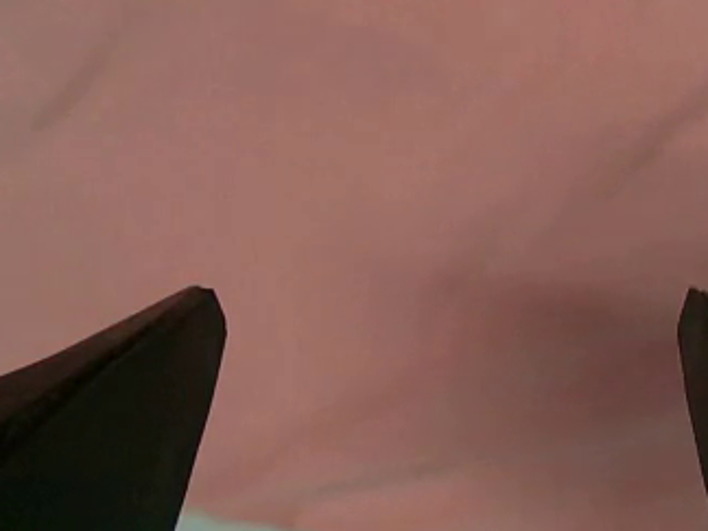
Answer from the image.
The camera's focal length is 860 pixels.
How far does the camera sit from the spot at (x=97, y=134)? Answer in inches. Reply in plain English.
13.5 inches.
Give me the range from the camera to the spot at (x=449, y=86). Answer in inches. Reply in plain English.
It's about 11.4 inches away.
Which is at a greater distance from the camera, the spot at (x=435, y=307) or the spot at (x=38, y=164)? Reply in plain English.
The spot at (x=38, y=164) is further away.
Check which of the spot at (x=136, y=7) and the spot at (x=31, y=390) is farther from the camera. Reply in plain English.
The spot at (x=136, y=7) is the farther one.
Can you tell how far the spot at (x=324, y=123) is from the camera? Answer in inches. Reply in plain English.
That's 12.1 inches.
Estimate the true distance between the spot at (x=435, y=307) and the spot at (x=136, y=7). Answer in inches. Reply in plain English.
roughly 6.1 inches
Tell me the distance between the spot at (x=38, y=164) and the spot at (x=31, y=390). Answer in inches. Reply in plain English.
Close to 10.7 inches.
